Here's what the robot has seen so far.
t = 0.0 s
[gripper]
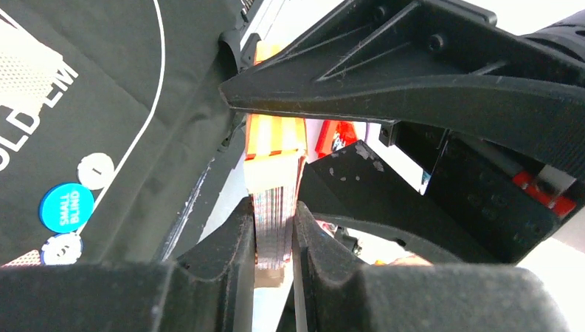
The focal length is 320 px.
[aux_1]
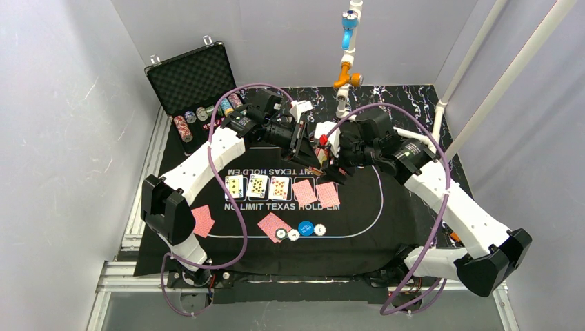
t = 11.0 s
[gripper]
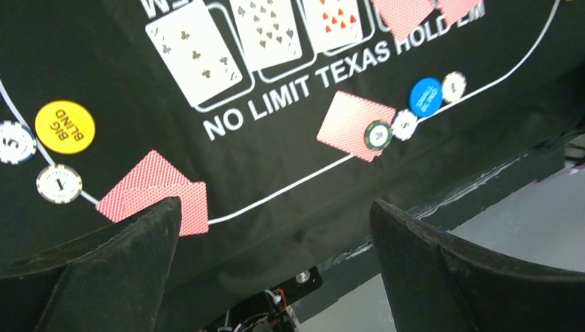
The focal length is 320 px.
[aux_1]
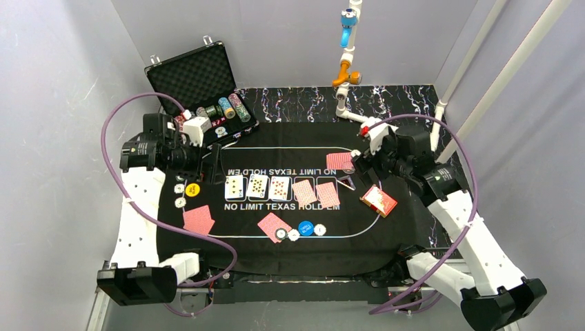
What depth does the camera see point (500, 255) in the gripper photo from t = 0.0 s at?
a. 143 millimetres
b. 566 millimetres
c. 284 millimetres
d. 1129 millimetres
a
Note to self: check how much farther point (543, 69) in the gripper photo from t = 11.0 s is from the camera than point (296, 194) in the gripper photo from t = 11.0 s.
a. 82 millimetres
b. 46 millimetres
a
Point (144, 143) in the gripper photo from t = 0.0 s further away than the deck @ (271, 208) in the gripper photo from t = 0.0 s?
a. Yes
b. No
a
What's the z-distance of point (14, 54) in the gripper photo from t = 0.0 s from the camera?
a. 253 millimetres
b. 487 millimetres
a
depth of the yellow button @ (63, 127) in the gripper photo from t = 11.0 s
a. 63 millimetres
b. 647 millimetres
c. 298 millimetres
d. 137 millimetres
c
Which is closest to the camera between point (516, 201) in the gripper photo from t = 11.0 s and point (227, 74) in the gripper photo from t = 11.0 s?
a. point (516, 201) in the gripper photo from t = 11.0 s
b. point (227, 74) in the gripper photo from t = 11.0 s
b
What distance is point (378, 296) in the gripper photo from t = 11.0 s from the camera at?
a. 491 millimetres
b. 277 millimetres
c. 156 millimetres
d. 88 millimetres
a
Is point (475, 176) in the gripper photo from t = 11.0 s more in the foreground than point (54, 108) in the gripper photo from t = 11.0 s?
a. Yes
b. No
b
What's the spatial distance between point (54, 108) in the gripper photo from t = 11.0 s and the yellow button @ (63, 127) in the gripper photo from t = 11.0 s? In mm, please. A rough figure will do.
19 millimetres
